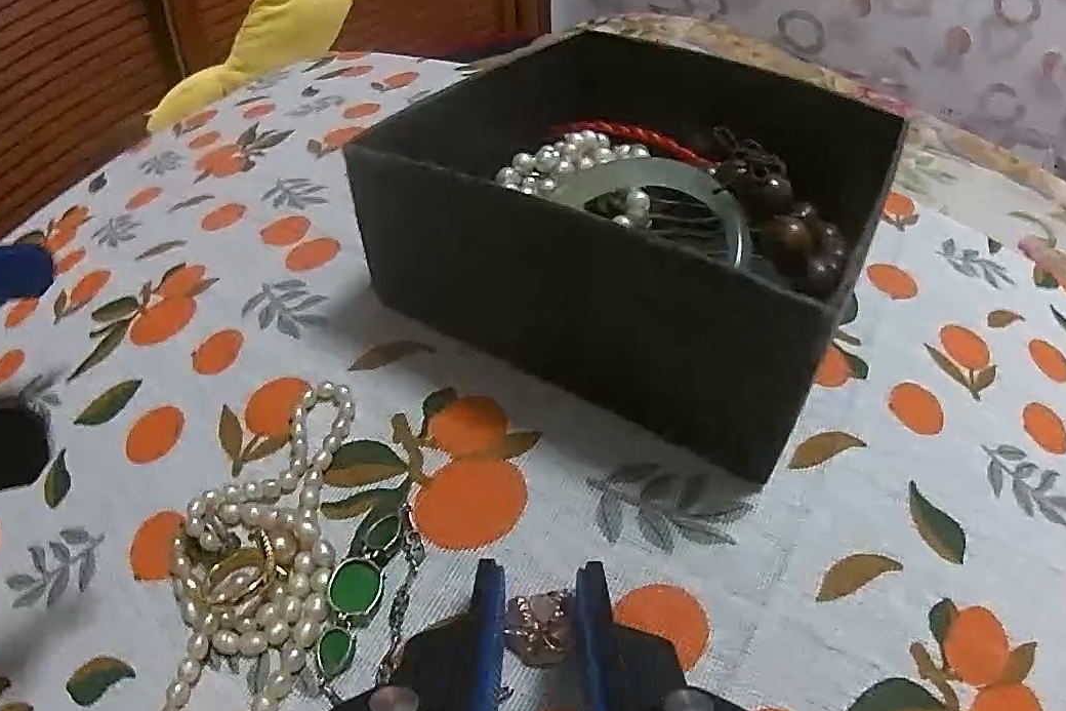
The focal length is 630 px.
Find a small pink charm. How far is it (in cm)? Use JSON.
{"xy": [539, 624], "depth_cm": 12.7}
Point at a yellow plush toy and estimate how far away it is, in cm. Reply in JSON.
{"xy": [257, 44], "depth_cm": 45.8}
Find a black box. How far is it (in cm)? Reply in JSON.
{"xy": [626, 311], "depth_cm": 13.3}
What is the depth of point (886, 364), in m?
0.173
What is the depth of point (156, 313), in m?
0.199
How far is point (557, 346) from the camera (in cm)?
15.6
